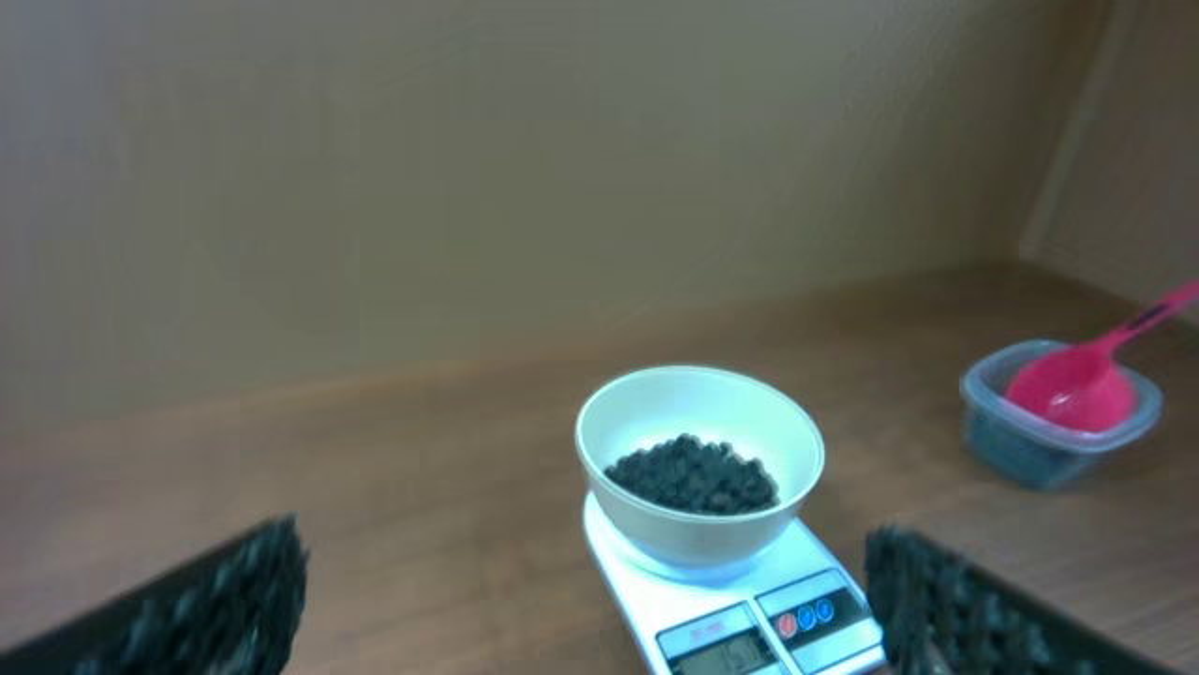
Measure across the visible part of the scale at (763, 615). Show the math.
Physical size ≈ 16.5 cm
Opposite edges: (607, 584), (855, 584)
Size in the image = 855 - 607 = 248 px
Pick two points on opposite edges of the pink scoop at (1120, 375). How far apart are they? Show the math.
Physical size ≈ 6.1 cm
Opposite edges: (1101, 338), (1136, 406)
Size in the image = √((1136 - 1101)² + (406 - 338)²) = 76 px
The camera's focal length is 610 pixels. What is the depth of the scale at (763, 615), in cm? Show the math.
Distance = focal length · physical size / size in the image = 610 · 16.5 / 248 = 40.6 cm
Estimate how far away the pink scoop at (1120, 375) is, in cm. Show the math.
Distance = focal length · physical size / size in the image = 610 · 6.1 / 76 = 49.0 cm
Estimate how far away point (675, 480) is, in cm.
42.7
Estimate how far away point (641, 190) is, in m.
0.684
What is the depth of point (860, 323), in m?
0.785
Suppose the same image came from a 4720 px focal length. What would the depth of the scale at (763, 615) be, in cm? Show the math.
Distance = focal length · physical size / size in the image = 4720 · 16.5 / 248 = 314.0 cm
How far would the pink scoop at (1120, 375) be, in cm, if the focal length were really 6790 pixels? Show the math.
Distance = focal length · physical size / size in the image = 6790 · 6.1 / 76 = 545.0 cm
